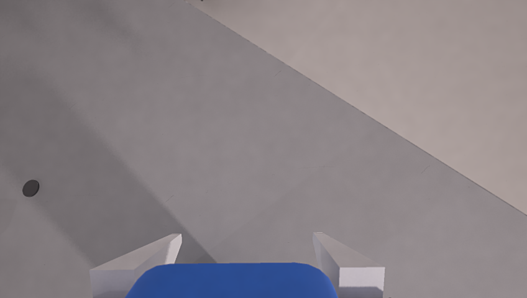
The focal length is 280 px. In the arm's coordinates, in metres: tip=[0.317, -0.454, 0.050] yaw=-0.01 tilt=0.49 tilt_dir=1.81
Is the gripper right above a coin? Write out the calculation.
Coin: at (30, 188)
Spot straight below the gripper: (270, 235)
Offset right in the image ≈ -0.250 m
Offset up in the image ≈ 0.051 m
Image right, in the arm's axes = (cos(yaw), sin(yaw)) = (cos(-0.01), sin(-0.01)) = (1.000, -0.010)
Image up, in the arm's axes = (-sin(yaw), cos(yaw)) = (0.010, 1.000)
Move = offset right × image right + offset up × image up = -0.250 × (1.000, -0.010) + 0.051 × (0.010, 1.000) = (-0.249, 0.053) m
New position = tip + move = (0.317, -0.454) + (-0.249, 0.053) = (0.068, -0.401) m
Length of the move = √((-0.249)² + 0.053²) = 0.255 m
Lined up (within 0.02 m)? 0.255 ≥ 0.02, so no
